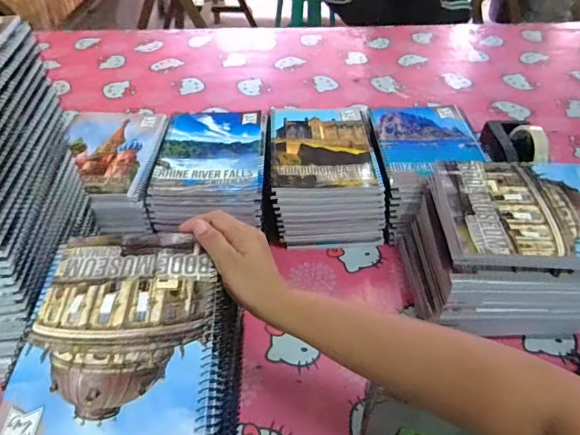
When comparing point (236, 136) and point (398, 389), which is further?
point (236, 136)

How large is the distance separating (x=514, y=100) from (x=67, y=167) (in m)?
0.923

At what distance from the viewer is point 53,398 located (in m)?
0.315

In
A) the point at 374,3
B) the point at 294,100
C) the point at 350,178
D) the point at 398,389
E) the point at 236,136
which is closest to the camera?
the point at 398,389

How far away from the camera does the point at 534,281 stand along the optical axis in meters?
0.484

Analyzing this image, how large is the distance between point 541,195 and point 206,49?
92.9cm

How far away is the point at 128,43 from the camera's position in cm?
117.2

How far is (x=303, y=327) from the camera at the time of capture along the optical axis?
0.376 metres

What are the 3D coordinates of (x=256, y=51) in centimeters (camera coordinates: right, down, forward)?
(-9.0, -45.1, 113.3)

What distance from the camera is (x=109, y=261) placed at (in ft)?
1.308

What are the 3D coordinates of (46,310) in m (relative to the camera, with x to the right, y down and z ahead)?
(-0.205, 0.077, 0.363)

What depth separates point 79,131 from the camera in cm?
67.1

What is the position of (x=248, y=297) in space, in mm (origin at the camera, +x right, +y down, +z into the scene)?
(-37, 70, 382)

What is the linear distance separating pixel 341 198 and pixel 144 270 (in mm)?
293

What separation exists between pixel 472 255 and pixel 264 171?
0.293 meters

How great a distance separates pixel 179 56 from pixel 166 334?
94.6 centimetres

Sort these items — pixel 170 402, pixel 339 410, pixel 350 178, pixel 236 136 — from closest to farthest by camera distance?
pixel 170 402 < pixel 339 410 < pixel 350 178 < pixel 236 136

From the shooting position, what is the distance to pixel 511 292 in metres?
0.491

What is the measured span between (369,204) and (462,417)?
319 millimetres

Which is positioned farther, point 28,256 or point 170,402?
point 28,256

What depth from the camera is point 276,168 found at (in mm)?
599

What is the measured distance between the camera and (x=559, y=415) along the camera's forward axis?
0.965ft

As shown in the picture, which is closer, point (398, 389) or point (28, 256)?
point (398, 389)
